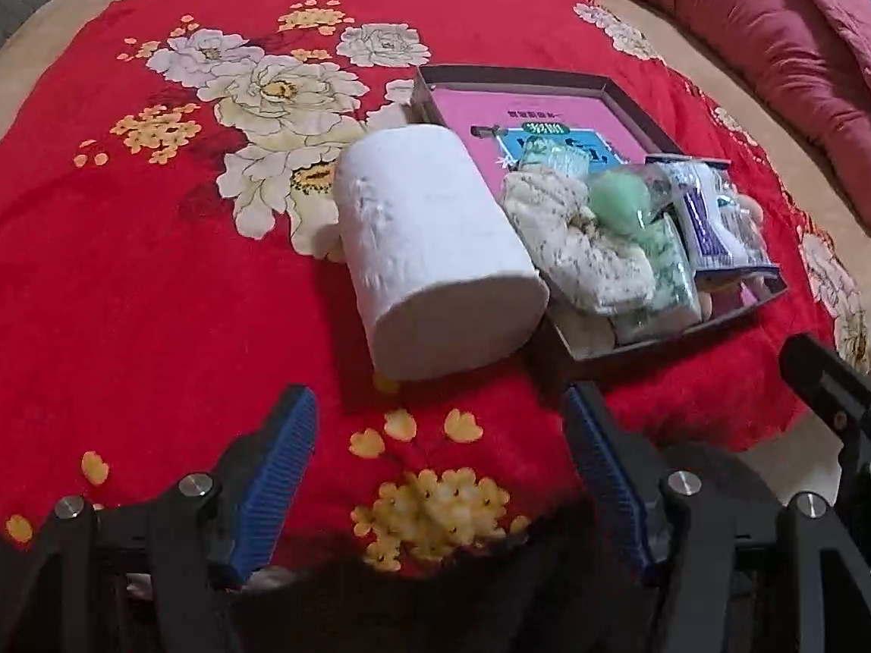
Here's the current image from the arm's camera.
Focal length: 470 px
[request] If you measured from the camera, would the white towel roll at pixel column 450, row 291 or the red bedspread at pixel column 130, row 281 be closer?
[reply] the white towel roll
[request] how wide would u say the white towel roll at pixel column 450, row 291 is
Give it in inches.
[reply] 3.2 in
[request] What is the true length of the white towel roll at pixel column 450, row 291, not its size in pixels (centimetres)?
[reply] 14.3 cm
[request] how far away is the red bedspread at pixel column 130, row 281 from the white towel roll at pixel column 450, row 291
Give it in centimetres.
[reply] 21.1 cm
